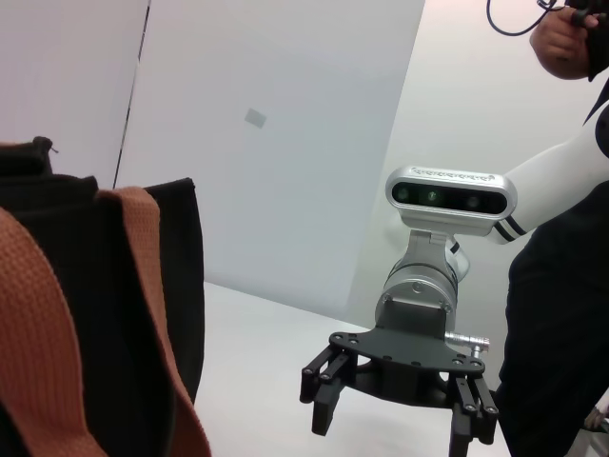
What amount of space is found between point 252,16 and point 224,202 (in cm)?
28.1

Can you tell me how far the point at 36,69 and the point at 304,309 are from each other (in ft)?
1.60

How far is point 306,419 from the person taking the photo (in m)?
0.53

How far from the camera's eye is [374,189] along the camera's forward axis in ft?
2.82

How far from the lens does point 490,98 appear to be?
1648 mm

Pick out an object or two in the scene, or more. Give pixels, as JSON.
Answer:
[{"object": "bag", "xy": [96, 315]}]

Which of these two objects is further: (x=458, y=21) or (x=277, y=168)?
(x=458, y=21)

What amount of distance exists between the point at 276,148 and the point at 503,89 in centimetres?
101.2

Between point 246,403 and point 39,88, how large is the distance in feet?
1.54

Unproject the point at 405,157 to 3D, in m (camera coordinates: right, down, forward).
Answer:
(0.317, -0.217, 1.712)

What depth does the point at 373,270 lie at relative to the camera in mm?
1643

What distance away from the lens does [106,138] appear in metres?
0.89

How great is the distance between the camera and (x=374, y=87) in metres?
0.85

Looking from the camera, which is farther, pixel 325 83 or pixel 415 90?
pixel 415 90

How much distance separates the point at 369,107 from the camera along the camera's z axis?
0.85 meters

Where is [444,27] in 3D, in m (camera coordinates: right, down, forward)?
(0.412, -0.574, 1.644)

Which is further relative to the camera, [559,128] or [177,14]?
[559,128]

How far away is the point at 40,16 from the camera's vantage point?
0.69m
